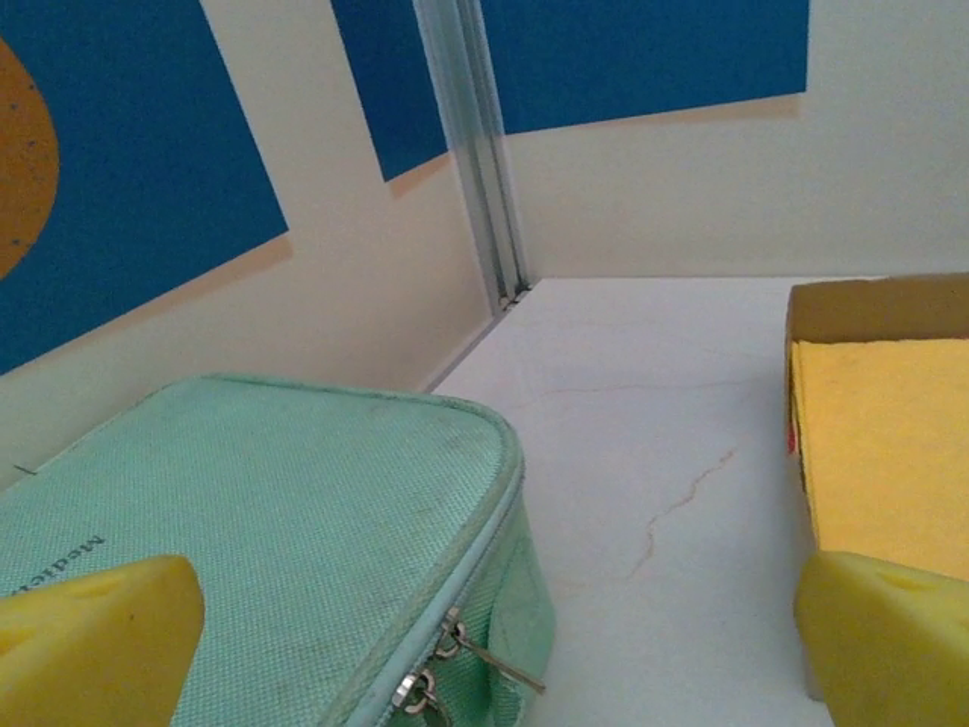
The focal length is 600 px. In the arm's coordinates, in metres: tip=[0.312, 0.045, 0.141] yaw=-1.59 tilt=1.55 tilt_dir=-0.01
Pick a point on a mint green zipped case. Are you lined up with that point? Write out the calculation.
Mint green zipped case: at (258, 530)
Where the gripper would land if lowered straight down: below the picture
Offset right in the picture: about -0.086 m
Offset up in the picture: about 0.077 m
Picture right, in the arm's axes = (cos(yaw), sin(yaw)) = (cos(-1.59), sin(-1.59)) = (-0.019, -1.000)
Picture up, in the arm's axes = (-sin(yaw), cos(yaw)) = (1.000, -0.019)
Move = offset right * picture right + offset up * picture up = -0.086 * (-0.019, -1.000) + 0.077 * (1.000, -0.019) = (0.079, 0.085) m
Target = tip + move = (0.312, 0.045) + (0.079, 0.085) = (0.391, 0.130) m
Length of the move = sqrt(0.079^2 + 0.085^2) = 0.116 m
Lined up (within 0.02 m)? 0.116 >= 0.02, so no
